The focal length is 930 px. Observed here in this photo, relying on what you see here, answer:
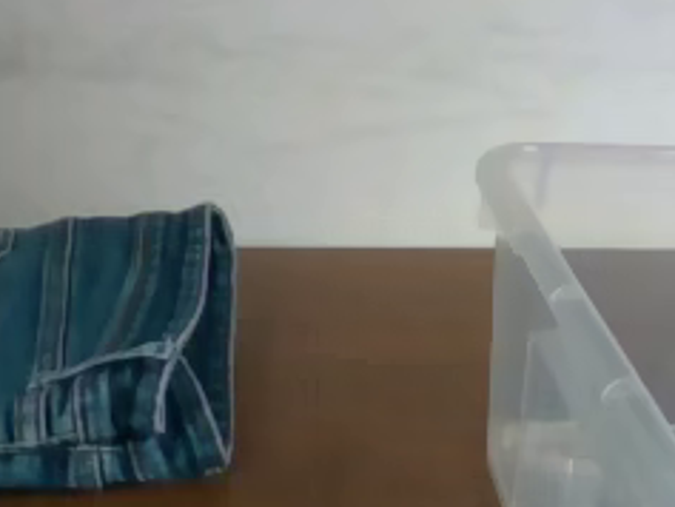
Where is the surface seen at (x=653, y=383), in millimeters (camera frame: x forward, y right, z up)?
(426, 144, -60)

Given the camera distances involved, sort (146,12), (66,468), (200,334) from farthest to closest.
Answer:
(146,12) → (200,334) → (66,468)

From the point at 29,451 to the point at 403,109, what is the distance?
34.1 cm

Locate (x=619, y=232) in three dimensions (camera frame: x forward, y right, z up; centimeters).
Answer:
(39.7, 11.7, 0.8)

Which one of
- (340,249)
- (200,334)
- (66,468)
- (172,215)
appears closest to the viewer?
(66,468)

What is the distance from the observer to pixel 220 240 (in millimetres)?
483

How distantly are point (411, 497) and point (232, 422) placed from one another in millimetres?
96

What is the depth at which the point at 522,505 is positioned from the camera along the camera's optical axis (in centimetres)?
36.5

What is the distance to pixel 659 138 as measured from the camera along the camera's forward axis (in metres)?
0.62

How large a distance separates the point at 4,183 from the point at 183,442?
0.986 ft

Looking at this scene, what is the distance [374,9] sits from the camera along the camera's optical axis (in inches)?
22.85

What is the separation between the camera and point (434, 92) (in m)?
0.60

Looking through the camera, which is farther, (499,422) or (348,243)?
(348,243)

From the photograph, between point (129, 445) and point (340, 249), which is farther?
point (340, 249)

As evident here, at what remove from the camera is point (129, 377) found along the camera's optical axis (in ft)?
1.20

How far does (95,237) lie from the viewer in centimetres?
48.4

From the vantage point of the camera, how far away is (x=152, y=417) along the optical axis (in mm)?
363

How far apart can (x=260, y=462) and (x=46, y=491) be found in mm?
93

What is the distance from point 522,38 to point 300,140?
15.1cm

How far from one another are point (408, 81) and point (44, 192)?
0.814 ft

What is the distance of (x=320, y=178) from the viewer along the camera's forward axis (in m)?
0.62

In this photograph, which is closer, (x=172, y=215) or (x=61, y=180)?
(x=172, y=215)

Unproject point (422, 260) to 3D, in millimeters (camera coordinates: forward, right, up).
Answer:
(619, 56, -6)
